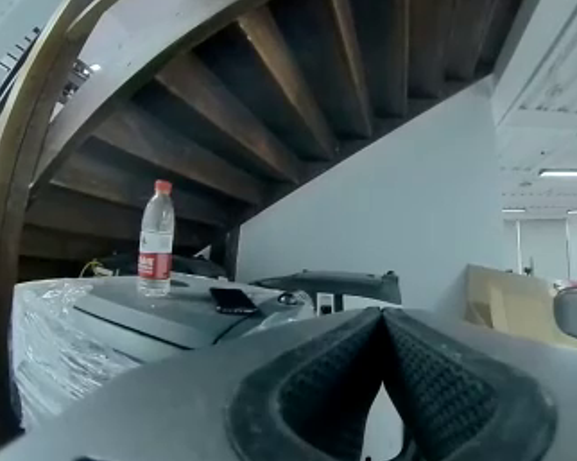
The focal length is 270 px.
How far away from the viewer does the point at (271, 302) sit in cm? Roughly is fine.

57

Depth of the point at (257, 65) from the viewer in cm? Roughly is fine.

77

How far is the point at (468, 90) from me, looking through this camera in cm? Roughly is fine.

132

